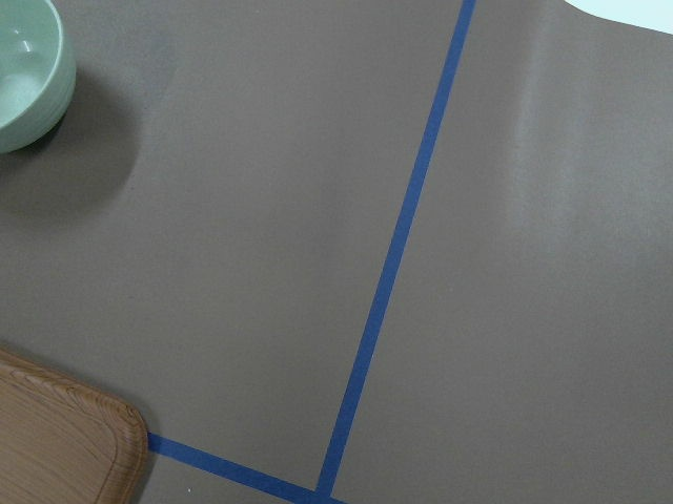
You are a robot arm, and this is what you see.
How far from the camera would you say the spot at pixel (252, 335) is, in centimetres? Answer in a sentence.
The spot at pixel (252, 335) sits 32.5 centimetres from the camera.
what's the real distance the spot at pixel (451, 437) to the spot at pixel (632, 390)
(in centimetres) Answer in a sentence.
The spot at pixel (451, 437) and the spot at pixel (632, 390) sit about 11.8 centimetres from each other.
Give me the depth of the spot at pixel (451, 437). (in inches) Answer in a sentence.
From the lens, the spot at pixel (451, 437) is about 11.9 inches away.
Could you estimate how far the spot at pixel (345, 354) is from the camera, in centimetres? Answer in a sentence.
Measured from the camera, the spot at pixel (345, 354) is 31.9 centimetres away.
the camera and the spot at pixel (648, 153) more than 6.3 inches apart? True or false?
True
